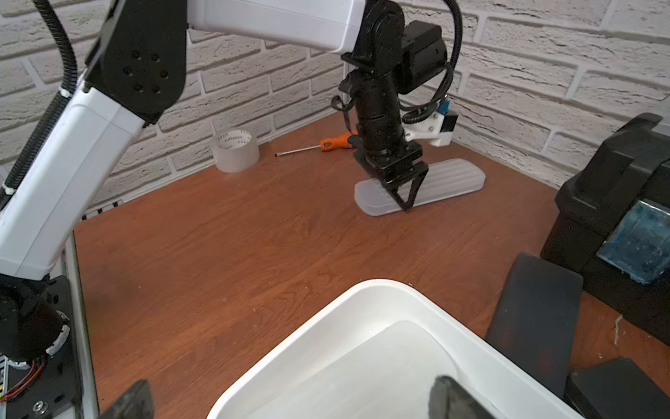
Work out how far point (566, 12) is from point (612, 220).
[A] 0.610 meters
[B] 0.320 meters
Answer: B
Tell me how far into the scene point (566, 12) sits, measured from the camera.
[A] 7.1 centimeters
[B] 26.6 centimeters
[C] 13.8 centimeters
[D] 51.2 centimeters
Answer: D
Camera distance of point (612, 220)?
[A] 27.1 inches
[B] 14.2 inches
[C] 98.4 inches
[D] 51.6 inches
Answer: B
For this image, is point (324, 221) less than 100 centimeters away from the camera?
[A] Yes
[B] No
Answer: A
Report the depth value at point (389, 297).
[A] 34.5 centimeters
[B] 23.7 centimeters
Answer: A
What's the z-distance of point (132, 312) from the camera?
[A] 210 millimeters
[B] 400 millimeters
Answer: B
